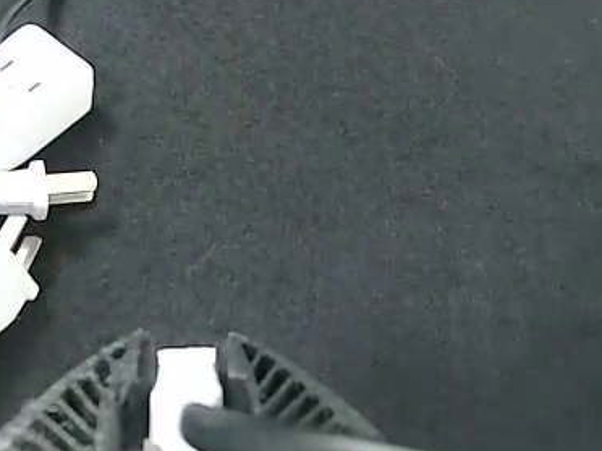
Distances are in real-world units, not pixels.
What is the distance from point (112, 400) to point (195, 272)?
0.396 ft

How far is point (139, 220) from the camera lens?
23.1cm

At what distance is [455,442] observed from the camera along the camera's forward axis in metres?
0.222

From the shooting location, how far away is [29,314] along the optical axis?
21.3cm

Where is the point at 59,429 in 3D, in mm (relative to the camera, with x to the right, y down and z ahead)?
(-34, 29, 100)

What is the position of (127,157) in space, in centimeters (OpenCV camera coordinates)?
(-5.7, -2.3, 23.9)

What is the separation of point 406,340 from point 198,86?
111 mm

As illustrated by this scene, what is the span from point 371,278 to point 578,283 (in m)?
0.069

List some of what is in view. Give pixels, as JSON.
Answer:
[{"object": "small white plug", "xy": [183, 434]}]

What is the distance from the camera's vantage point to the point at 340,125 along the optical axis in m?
0.259

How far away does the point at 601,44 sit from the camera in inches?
11.51

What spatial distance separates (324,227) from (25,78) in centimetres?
10.5

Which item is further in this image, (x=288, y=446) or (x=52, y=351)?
(x=52, y=351)

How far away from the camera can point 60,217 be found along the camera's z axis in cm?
22.7

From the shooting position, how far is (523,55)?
284mm

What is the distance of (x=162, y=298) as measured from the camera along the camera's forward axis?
0.223m

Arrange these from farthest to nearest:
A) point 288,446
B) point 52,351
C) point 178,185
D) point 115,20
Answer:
point 115,20 > point 178,185 > point 52,351 > point 288,446
